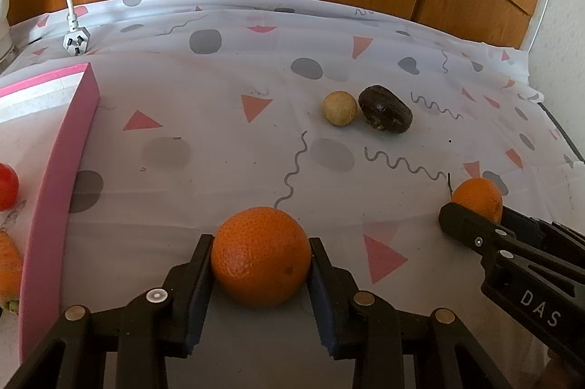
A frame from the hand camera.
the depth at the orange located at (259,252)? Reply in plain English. 9.1 centimetres from the camera.
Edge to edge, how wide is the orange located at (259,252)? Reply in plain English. Something like 3.6 centimetres.
